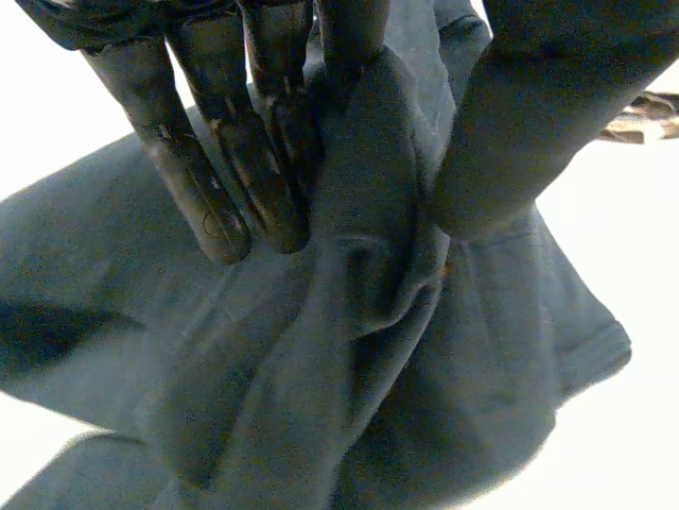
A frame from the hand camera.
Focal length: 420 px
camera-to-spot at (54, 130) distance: 58.4 cm
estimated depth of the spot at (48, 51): 56.1 cm
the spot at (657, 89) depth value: 46.3 cm
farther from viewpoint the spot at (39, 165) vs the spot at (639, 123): the spot at (39, 165)
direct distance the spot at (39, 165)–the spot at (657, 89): 79.3 cm
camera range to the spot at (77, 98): 58.9 cm
